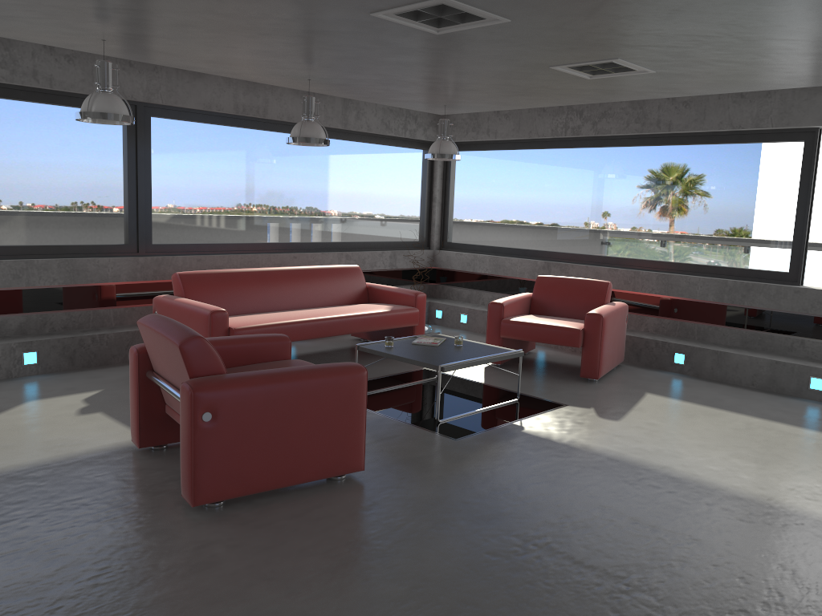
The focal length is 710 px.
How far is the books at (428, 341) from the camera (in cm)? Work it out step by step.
Endpoints: (413, 340), (444, 341)
Actual size ≈ 26.5 cm
Apparent size = √((444 − 413)² + (341 − 340)²) = 31 px
Distance from the camera = focal length × actual size / apparent size = 710 × 26.5 / 31 = 606.9 cm
